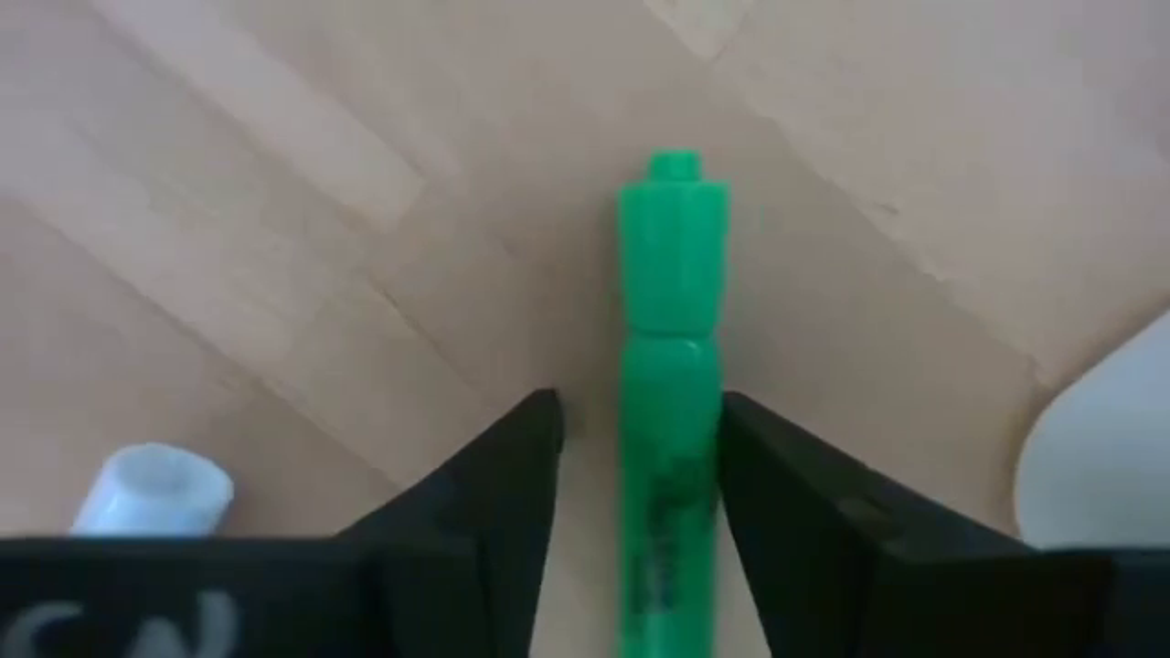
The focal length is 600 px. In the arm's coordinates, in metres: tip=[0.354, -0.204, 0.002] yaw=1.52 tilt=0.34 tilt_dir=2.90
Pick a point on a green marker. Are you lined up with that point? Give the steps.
Green marker: at (668, 421)
Spot straight below the gripper: (639, 429)
Gap right in the picture: about 0.002 m
Gap up in the picture: about 0.004 m
Picture right, in the arm's axes = (cos(yaw), sin(yaw)) = (cos(1.52), sin(1.52)) = (0.051, 0.999)
Picture up, in the arm's axes = (-sin(yaw), cos(yaw)) = (-0.999, 0.051)
Move = gap right * picture right + gap up * picture up = 0.002 * (0.051, 0.999) + 0.004 * (-0.999, 0.051) = (-0.004, 0.002) m
New position = tip + move = (0.354, -0.204) + (-0.004, 0.002) = (0.350, -0.202) m
Distance to move = sqrt((-0.004)^2 + 0.002^2) = 0.004 m
Lined up (within 0.02 m)? 0.004 < 0.02, so yes
